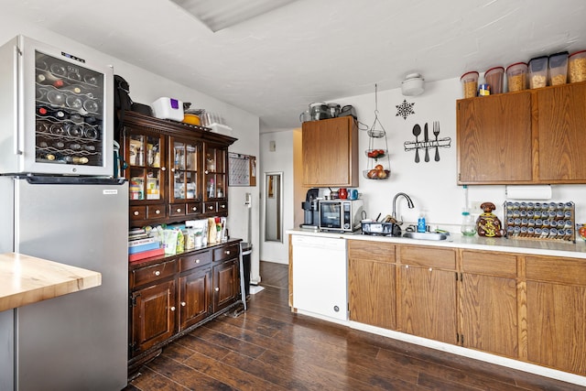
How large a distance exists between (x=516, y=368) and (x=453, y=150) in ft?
6.55

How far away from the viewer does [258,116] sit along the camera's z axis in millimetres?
4266

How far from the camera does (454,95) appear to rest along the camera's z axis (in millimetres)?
2885

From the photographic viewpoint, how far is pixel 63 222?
1614 millimetres

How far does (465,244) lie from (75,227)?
9.39 feet

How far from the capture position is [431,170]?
3004 mm

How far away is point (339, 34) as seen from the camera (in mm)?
2098

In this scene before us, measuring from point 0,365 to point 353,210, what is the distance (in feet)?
9.19

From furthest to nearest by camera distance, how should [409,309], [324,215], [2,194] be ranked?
[324,215] > [409,309] > [2,194]

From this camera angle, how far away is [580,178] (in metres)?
2.21

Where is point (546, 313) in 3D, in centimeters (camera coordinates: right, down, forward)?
(190, 89, 203)

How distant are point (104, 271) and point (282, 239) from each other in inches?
144

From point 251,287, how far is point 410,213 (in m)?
2.37

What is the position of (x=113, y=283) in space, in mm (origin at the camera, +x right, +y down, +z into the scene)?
(-1242, 610, 1875)

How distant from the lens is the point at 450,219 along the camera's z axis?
9.51ft

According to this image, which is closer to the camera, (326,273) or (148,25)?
(148,25)

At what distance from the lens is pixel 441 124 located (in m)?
2.94

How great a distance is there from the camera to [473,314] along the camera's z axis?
2.26 meters

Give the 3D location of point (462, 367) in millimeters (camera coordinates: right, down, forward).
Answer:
(1358, 1376, 2160)

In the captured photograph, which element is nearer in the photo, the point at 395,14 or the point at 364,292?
the point at 395,14

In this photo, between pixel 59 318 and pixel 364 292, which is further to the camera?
pixel 364 292

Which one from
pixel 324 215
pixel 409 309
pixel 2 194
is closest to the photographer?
pixel 2 194

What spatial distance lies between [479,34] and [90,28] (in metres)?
2.97
